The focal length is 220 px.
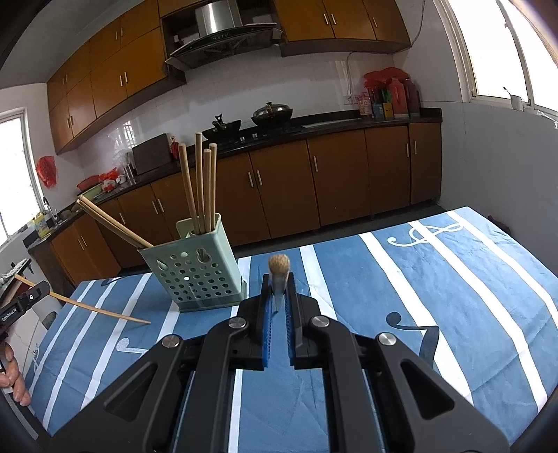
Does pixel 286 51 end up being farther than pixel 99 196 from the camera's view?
No

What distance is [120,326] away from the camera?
0.321m

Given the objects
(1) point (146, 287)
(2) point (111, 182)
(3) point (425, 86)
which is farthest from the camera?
(2) point (111, 182)

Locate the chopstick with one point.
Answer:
(278,279)

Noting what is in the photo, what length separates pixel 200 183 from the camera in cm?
22.4

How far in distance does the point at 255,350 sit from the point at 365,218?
71.20 inches

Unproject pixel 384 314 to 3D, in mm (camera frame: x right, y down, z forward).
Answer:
(151, 127, 264)

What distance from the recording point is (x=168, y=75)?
3.977ft

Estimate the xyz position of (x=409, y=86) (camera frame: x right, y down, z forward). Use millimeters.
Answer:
(1127, -1206, 1305)

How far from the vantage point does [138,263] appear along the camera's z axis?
67.71 inches

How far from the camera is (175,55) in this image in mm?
1079

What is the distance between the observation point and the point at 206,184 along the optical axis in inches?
8.76

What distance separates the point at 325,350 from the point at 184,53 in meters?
1.821

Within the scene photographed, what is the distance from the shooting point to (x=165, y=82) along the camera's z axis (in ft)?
4.253

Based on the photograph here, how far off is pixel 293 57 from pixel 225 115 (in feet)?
2.754

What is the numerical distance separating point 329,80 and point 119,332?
86.18 inches

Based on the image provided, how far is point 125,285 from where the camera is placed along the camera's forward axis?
449mm

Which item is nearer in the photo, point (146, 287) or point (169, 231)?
point (146, 287)
